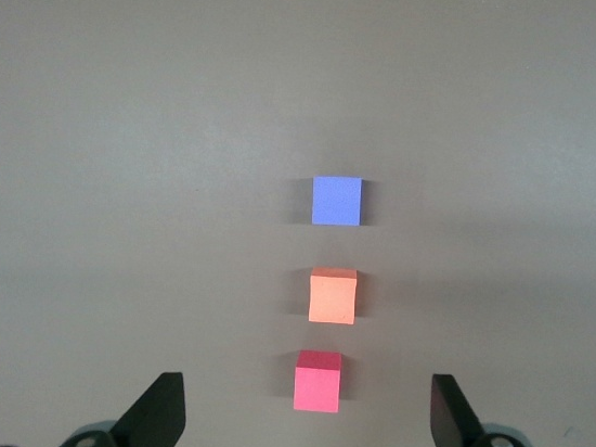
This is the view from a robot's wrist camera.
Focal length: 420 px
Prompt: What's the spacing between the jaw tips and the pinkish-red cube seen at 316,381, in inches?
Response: The pinkish-red cube seen at 316,381 is 16.8 in away.

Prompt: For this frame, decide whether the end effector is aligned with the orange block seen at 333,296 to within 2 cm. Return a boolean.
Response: False

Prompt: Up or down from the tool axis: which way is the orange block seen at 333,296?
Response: In the gripper frame, pointing straight at the orange block seen at 333,296 requires the gripper to move down.

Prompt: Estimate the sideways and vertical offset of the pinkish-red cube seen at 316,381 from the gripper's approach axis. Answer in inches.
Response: The in-plane displacement from the gripper axis to the pinkish-red cube seen at 316,381 amounts to 0.5 in to the left and 6.5 in down.

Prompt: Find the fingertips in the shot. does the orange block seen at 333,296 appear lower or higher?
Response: In the shot, the orange block seen at 333,296 appears higher than the fingertips.

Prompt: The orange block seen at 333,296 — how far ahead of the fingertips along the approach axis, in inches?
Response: 15.0 in forward.

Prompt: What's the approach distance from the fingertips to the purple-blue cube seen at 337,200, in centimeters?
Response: About 37.8 cm.

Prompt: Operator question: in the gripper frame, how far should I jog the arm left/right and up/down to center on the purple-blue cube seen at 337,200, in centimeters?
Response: Move the gripper 1.4 cm to the right and 8.0 cm up.

